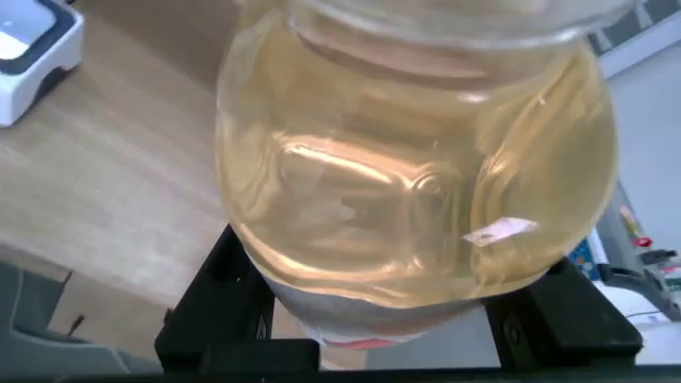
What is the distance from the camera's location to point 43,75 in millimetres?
315

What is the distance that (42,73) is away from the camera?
31.3 cm

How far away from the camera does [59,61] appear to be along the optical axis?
32.9cm

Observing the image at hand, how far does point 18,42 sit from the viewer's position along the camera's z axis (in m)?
0.300
